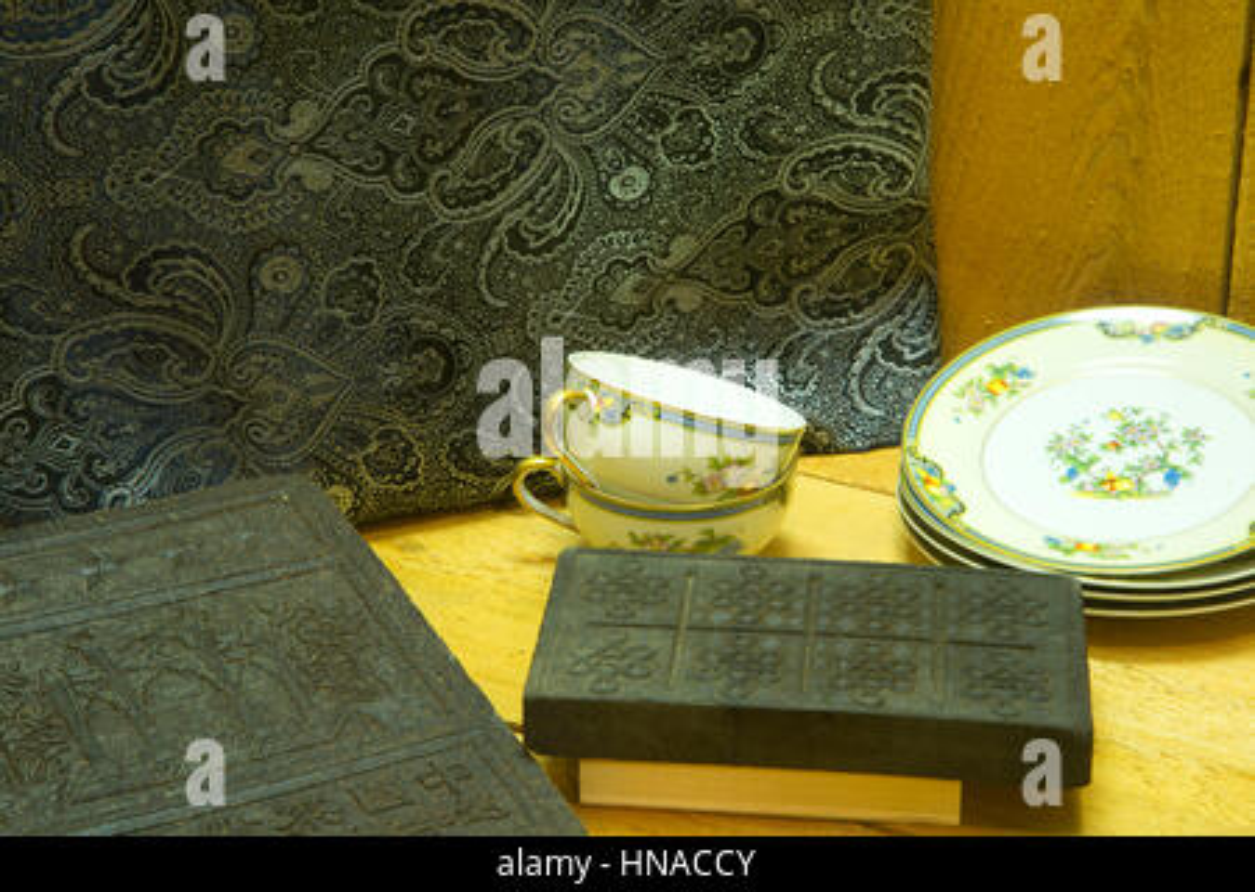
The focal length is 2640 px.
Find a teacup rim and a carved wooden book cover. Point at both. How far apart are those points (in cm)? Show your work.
Teacup rim: at (690, 411), depth ≈ 101.6 cm
Carved wooden book cover: at (810, 667), depth ≈ 92.5 cm
Offset in the image plane ≈ 9.9 cm
Depth offset = 101.6 − 92.5 = 9.1 cm
Straight-line distance = √(offset in the image plane² + depth offset²) = √(9.9² + 9.1²) = 13.4 cm
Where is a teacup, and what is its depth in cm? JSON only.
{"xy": [662, 519], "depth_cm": 103.2}
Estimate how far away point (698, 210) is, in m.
1.104
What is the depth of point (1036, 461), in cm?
107.6
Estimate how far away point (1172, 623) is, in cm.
102.5
